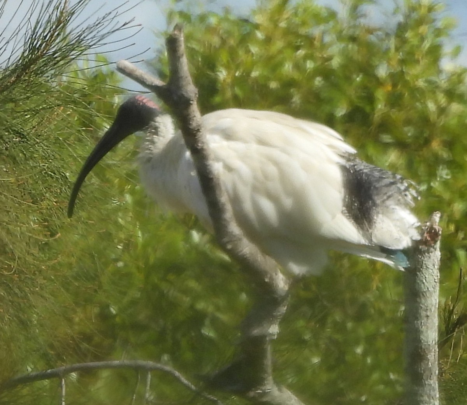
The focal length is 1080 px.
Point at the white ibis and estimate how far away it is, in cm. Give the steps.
Location: (273, 185)
Edges: (107, 131), (418, 232)
Apparent size = √((418 − 107)² + (232 − 131)²) = 327 px
True size ≈ 46.0 cm
Distance from the camera = focal length × true size / apparent size = 1080 × 46.0 / 327 = 151.9 cm
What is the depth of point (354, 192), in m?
1.521
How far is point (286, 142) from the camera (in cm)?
153.7
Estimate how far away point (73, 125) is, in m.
1.502
